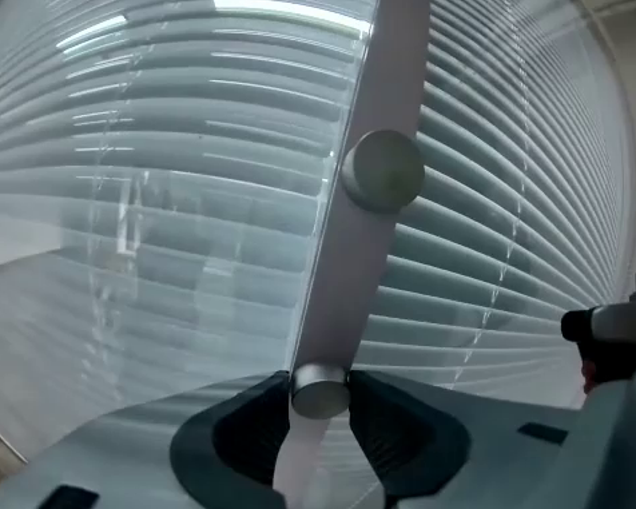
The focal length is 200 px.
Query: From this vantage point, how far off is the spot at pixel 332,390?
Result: 9 cm
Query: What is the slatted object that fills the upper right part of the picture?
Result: The slatted object in the upper right part of the picture is a set of horizontal blinds.
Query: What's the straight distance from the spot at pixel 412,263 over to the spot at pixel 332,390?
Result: 10 cm
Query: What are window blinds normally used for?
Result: Window blinds are normally used to control the amount of light entering a room and to provide privacy.
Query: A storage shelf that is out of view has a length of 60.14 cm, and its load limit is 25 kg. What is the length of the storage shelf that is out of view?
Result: The length of the storage shelf is 60.14 cm.
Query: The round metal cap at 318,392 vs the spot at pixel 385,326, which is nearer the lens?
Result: The round metal cap at 318,392
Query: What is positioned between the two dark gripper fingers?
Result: A round, silver-coloured knob is positioned between the two dark gripper fingers.
